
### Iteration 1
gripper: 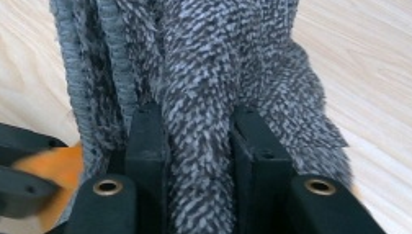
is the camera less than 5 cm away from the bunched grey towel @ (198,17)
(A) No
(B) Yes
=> A

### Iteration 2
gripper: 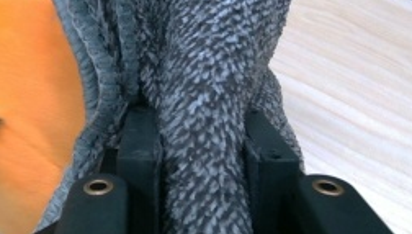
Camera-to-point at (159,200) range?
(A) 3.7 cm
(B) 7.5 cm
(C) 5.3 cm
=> B

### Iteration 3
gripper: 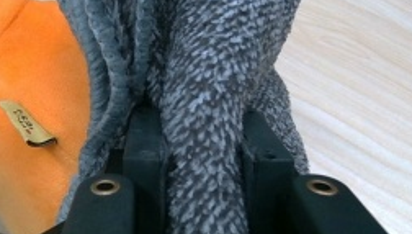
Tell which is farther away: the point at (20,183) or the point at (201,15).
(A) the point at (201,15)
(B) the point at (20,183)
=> B

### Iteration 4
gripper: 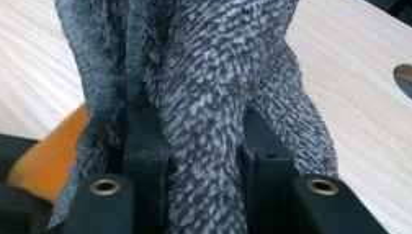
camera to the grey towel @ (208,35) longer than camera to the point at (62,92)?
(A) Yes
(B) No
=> B

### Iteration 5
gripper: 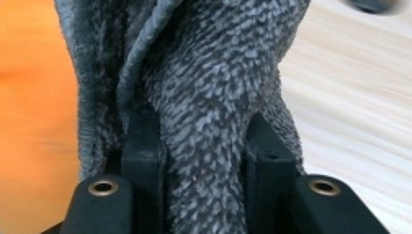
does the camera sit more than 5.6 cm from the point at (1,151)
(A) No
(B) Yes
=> B
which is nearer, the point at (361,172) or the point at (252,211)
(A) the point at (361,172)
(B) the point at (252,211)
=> B
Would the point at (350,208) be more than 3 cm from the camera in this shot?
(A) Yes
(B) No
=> A

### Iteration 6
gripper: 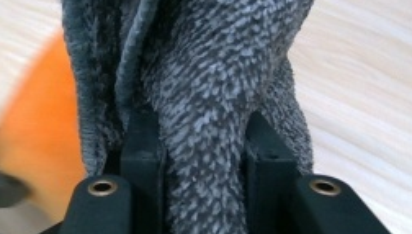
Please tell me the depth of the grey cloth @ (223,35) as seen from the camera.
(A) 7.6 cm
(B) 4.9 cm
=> A
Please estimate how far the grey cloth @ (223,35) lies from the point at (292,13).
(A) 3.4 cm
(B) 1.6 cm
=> B
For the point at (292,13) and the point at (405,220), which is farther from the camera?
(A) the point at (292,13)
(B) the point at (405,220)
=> B
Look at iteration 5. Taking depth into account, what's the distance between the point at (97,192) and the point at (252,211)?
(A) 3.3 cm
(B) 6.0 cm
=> A
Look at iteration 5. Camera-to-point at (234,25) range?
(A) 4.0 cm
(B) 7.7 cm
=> B
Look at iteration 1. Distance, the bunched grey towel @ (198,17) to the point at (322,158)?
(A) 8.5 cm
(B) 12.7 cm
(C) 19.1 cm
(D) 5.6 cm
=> D
